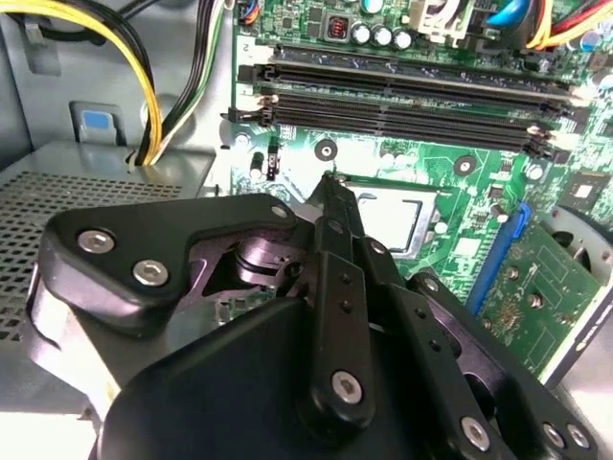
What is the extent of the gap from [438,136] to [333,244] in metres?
0.11

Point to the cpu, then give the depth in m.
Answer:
(392, 218), 0.216 m

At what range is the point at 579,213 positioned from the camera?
7.17 inches

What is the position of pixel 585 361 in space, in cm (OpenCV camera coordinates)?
(20.1, 9.7, 26.9)

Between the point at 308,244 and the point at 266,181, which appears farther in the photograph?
the point at 266,181

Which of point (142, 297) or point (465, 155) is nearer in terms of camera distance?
point (142, 297)

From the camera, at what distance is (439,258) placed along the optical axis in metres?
0.24

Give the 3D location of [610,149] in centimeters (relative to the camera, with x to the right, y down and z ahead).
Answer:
(16.1, -4.1, 19.8)

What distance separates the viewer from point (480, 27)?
15.9 centimetres

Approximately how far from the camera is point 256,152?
199mm

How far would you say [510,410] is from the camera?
0.294ft

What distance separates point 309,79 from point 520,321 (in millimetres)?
167

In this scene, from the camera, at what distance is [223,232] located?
95 mm

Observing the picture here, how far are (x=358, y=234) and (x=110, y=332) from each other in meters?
0.09

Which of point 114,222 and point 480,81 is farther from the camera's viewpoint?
point 480,81

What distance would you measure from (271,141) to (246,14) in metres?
0.06

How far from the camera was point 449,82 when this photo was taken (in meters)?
0.15

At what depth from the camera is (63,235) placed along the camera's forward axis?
0.227 feet
